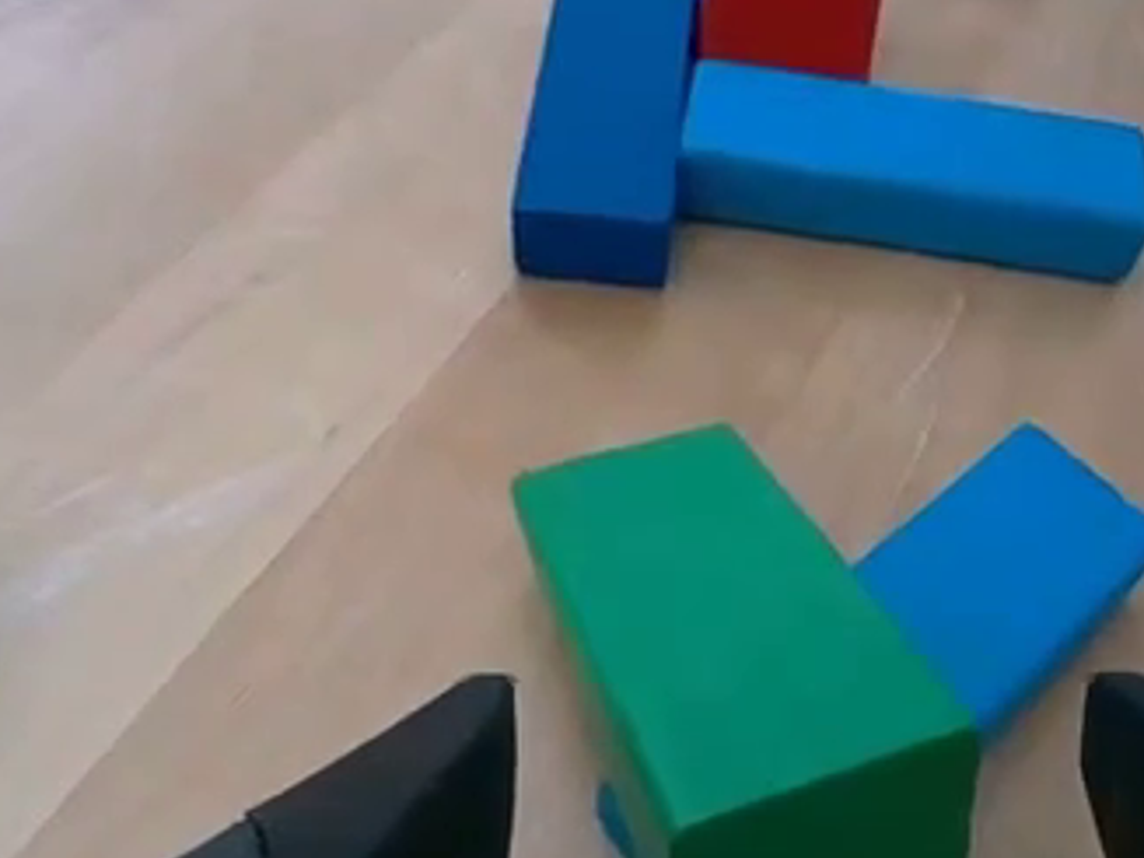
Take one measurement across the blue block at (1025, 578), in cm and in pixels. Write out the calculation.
Physical span ≈ 2.5 cm
Edges: (949, 488), (1083, 646)
Span in the image = sqrt((1083 - 949)^2 + (646 - 488)^2) = 207 px
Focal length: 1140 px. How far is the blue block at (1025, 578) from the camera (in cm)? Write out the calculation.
Distance from the camera = focal length * physical span / span in the image = 1140 * 2.5 / 207 = 13.8 cm
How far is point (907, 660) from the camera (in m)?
0.109
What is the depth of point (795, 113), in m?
0.183
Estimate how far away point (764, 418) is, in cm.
16.7
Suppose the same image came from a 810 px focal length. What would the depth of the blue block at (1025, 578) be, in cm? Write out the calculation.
Distance from the camera = focal length * physical span / span in the image = 810 * 2.5 / 207 = 9.8 cm
